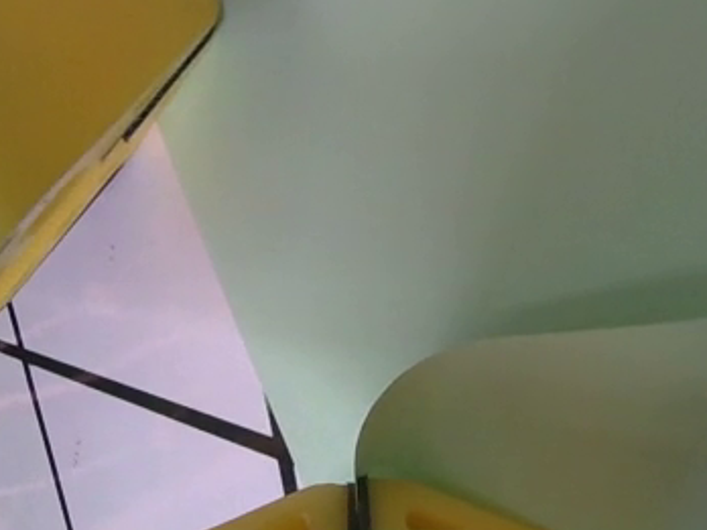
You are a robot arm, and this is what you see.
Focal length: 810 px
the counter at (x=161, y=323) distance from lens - 147mm
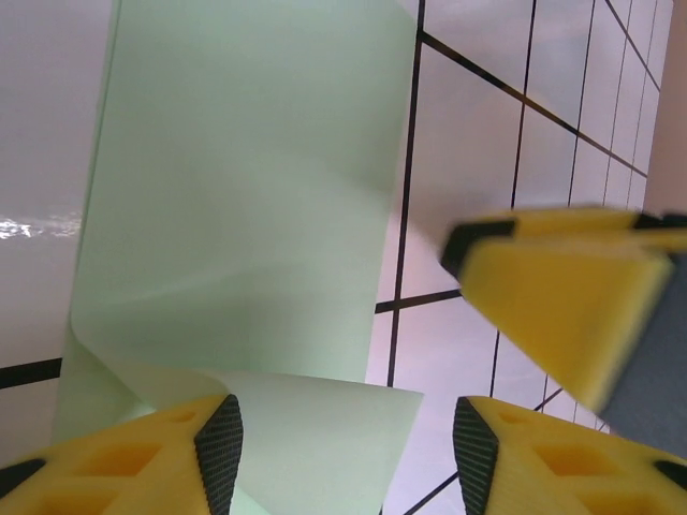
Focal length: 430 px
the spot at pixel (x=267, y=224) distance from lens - 116mm
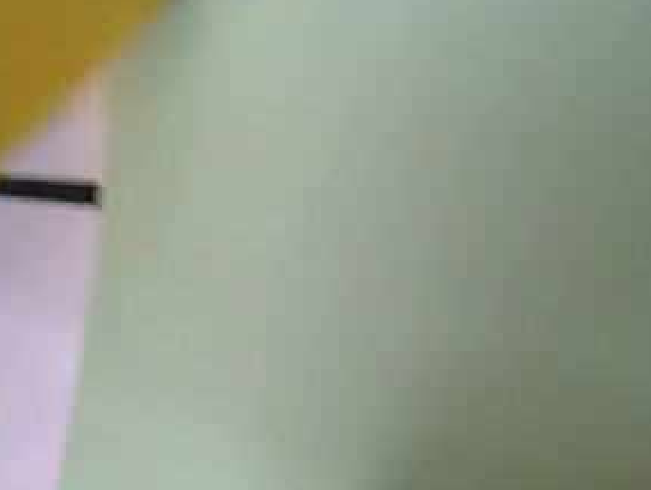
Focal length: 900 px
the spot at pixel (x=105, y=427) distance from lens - 148mm
